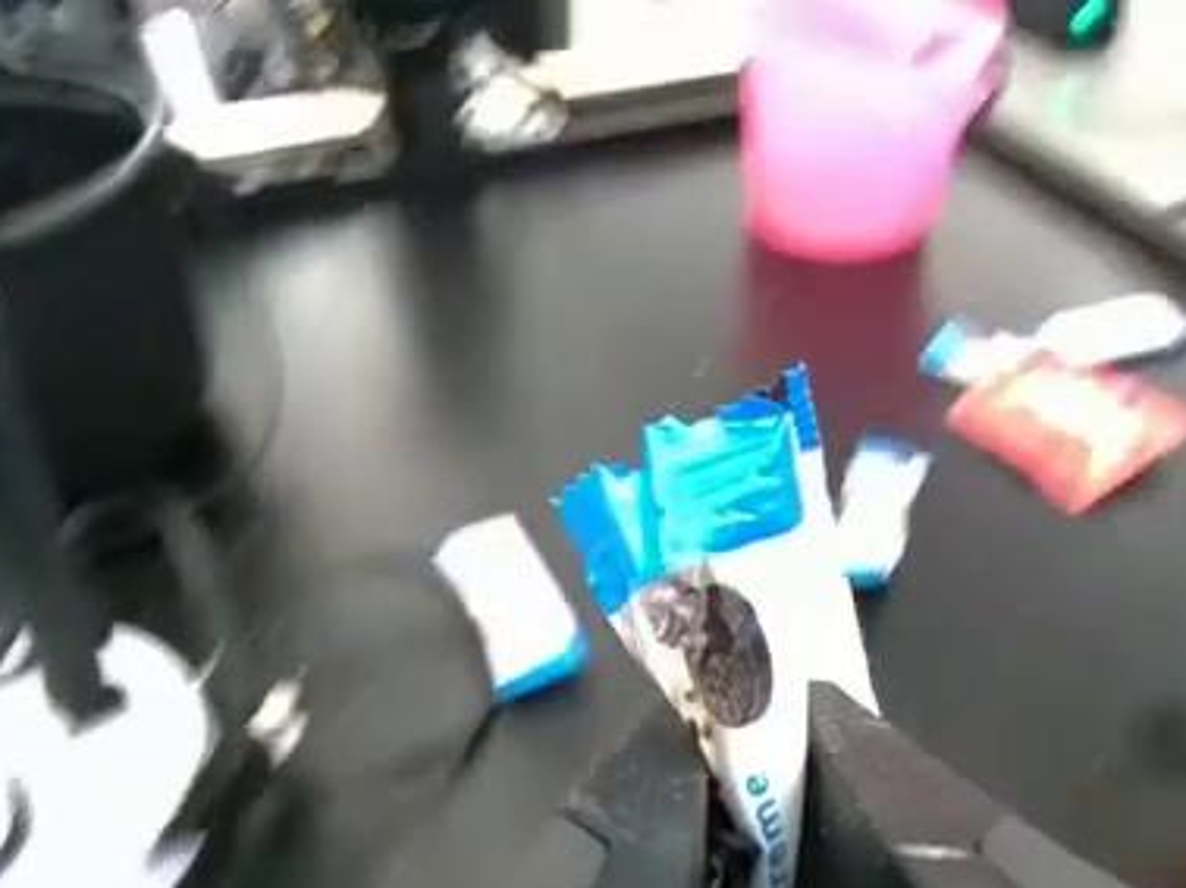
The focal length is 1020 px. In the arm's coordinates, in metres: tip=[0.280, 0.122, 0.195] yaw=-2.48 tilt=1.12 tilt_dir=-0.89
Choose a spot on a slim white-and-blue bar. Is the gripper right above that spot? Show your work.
Slim white-and-blue bar: at (723, 550)
Where the gripper would land: (761, 729)
Gap right in the image ≈ -0.005 m
Gap up in the image ≈ 0.002 m
Image right, in the arm's axes = (cos(yaw), sin(yaw)) = (cos(-2.48), sin(-2.48)) = (-0.789, -0.614)
Image up, in the arm's axes = (-sin(yaw), cos(yaw)) = (0.614, -0.789)
Move = gap right · image right + gap up · image up = -0.005 · (-0.789, -0.614) + 0.002 · (0.614, -0.789) = (0.005, 0.001) m
Goal = tip + move = (0.280, 0.122) + (0.005, 0.001) = (0.285, 0.123) m
Distance to move = √(0.005² + 0.001²) = 0.005 m
Lined up (within 0.02 m)? 0.005 < 0.02, so yes
